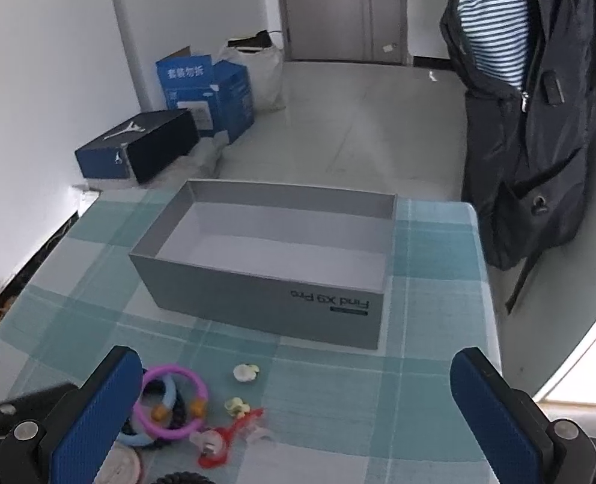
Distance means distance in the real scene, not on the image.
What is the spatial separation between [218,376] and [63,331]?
0.159 m

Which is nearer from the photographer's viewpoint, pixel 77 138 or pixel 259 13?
pixel 77 138

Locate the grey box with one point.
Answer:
(289, 270)

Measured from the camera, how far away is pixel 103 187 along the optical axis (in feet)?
3.450

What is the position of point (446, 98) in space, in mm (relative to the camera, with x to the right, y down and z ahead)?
(759, -738, 1695)

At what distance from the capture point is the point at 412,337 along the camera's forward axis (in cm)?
24.8

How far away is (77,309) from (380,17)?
239.0 cm

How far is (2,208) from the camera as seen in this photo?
2.663 ft

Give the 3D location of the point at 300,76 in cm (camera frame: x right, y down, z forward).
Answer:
(1.6, -99.1, 206.8)

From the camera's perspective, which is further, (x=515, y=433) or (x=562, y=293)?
(x=562, y=293)

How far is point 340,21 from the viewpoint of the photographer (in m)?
2.117

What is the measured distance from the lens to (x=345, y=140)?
1.396m

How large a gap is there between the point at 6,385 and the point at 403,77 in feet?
7.296

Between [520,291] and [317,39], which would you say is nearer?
[520,291]

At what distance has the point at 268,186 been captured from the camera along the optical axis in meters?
0.298

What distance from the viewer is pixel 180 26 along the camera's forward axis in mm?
1399

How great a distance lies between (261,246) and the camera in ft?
1.079

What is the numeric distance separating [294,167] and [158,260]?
3.488ft
